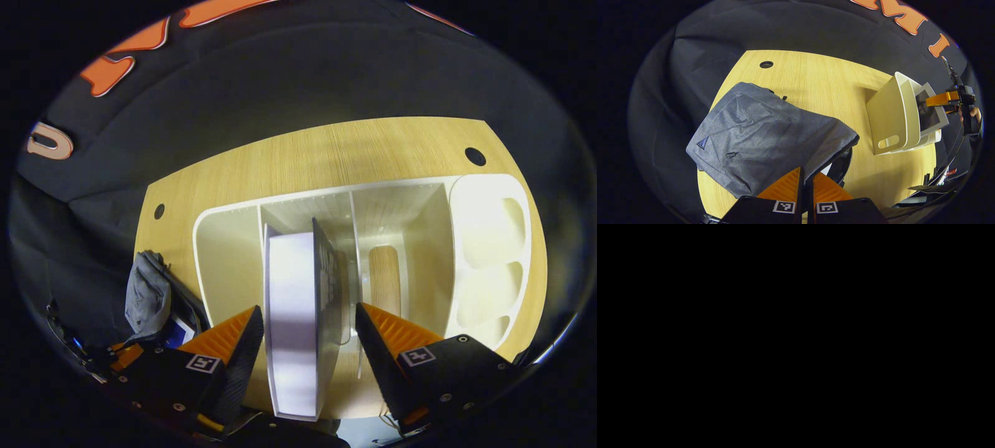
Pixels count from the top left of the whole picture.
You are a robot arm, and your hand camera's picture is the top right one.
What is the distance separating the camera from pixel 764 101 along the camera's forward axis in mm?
319

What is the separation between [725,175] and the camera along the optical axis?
0.654 ft

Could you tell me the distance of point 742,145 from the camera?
0.255m

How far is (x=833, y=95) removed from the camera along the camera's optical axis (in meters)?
0.406

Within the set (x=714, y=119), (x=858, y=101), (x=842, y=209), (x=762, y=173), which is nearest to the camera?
(x=842, y=209)

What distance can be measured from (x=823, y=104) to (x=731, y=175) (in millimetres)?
350

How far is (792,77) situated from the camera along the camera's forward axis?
0.428 meters

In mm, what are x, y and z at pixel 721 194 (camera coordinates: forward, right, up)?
(198, -213, -246)

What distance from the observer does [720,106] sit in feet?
0.967

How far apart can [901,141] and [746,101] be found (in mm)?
439

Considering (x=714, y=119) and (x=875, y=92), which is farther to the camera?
(x=875, y=92)

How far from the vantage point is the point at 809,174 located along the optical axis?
0.112 meters

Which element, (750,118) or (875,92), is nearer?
(750,118)

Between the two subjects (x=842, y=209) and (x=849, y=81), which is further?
(x=849, y=81)

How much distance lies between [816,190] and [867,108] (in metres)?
0.418

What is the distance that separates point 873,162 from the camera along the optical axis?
29.2 centimetres

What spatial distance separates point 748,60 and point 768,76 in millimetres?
165

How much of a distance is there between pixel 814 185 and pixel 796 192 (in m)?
0.021

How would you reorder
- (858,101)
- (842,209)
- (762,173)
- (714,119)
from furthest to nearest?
1. (858,101)
2. (714,119)
3. (762,173)
4. (842,209)

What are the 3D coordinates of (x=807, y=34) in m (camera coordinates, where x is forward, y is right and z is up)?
(0.416, 0.044, 0.387)

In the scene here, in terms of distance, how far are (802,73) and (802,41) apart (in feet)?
0.650

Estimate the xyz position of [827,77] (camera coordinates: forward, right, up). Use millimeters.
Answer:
(452, 122, 160)

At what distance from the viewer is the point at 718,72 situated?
21.34 inches
